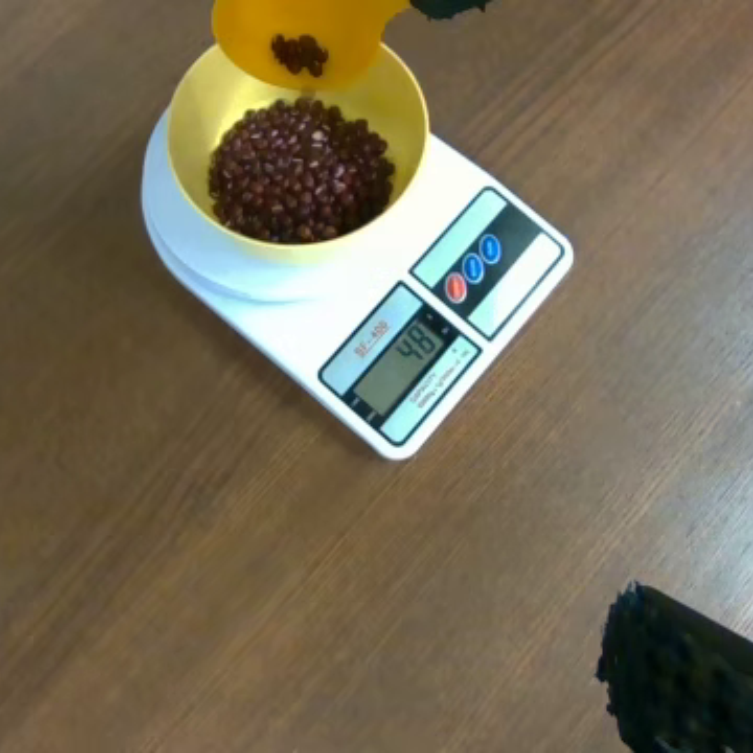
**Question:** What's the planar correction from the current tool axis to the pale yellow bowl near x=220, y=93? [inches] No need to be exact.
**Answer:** The in-plane displacement from the gripper axis to the pale yellow bowl near x=220, y=93 amounts to 2 in to the left and 2 in up.

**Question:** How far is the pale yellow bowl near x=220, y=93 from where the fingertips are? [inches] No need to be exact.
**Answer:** Around 12 in to the pale yellow bowl near x=220, y=93.

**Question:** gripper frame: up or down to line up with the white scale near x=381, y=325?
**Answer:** To aim directly at the white scale near x=381, y=325, the end effector must shift, in its own frame, down.

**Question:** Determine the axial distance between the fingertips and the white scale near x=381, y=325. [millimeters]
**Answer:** 253 mm more.

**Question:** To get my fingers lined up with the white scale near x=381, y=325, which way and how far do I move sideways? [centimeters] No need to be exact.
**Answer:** 4 cm to the right, approximately.

